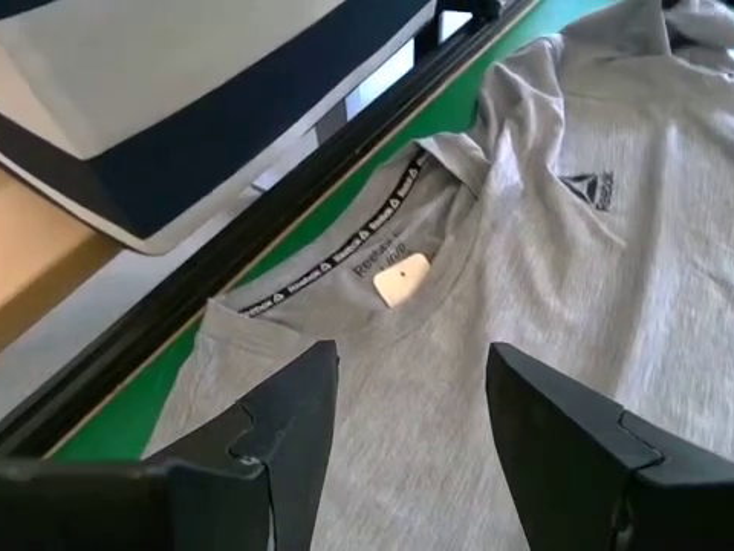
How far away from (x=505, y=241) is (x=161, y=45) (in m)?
0.211

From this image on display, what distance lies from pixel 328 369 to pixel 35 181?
0.319 m

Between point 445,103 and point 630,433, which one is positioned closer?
point 630,433

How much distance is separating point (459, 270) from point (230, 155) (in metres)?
0.152

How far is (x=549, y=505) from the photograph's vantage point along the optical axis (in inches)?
2.96

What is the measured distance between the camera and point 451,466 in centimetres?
22.9

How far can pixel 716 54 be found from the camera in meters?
0.393

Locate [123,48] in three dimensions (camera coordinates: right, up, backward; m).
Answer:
(-0.099, 0.092, -0.197)

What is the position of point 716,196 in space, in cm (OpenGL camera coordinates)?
(22.6, 5.1, -32.5)

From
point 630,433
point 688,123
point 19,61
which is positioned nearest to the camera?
point 630,433

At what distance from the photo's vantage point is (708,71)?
1.249 feet

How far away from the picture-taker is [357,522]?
0.217m

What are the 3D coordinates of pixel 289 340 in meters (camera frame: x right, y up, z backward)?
(-0.043, -0.036, -0.270)

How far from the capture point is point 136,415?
258 millimetres

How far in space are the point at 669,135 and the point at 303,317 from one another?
295 millimetres

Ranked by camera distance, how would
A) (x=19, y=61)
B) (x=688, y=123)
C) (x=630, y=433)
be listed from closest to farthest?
(x=630, y=433)
(x=19, y=61)
(x=688, y=123)

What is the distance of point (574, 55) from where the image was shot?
41.2 centimetres

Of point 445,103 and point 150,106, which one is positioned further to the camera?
point 445,103

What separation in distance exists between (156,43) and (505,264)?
21.3cm

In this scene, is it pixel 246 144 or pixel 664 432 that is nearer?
pixel 664 432

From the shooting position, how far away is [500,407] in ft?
0.313

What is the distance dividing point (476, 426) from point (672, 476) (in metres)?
0.192

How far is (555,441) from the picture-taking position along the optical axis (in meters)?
0.073
